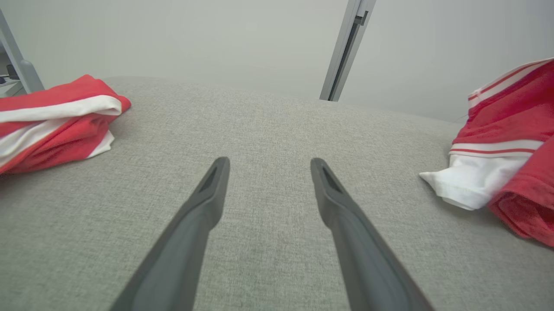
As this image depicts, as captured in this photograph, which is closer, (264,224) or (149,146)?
(264,224)

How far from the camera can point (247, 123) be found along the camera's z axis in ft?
0.932

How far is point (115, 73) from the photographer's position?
68.2 centimetres

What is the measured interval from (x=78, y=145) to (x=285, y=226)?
20.4 cm

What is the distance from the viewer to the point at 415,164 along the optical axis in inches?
10.06

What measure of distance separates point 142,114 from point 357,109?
32.8cm

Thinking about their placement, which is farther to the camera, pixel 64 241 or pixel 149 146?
pixel 149 146

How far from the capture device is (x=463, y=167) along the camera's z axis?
0.218m

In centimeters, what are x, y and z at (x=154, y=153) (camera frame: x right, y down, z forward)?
(-12.5, 0.5, 21.6)

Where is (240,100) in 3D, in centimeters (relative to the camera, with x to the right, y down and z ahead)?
(-5.8, -8.0, 34.6)

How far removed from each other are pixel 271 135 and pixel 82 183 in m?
0.190

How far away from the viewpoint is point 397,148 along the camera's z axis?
28.0 cm

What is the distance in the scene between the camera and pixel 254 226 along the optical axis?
0.169m

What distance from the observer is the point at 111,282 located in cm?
12.8

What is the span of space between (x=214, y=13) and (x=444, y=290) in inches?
27.16

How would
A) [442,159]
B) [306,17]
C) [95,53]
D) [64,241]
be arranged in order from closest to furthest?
[64,241] < [442,159] < [306,17] < [95,53]

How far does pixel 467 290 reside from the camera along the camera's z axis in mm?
150

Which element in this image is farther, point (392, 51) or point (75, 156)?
point (392, 51)

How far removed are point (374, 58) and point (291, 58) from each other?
0.790 feet

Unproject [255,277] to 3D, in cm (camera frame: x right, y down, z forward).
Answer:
(-1.4, 8.7, 14.2)

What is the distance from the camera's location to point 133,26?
58.9 cm

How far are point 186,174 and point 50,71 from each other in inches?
35.36

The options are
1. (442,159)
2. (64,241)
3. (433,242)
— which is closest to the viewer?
(64,241)
